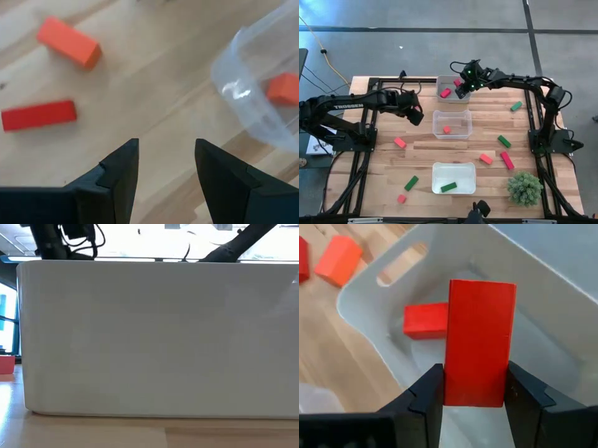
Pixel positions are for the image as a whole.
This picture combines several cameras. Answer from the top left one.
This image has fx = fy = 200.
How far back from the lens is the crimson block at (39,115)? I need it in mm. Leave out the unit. 221
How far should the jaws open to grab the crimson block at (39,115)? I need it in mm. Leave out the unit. 24
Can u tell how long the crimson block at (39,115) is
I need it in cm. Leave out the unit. 7.9
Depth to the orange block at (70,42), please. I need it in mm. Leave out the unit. 214
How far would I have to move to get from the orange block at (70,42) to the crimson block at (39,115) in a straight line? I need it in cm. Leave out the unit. 8.7
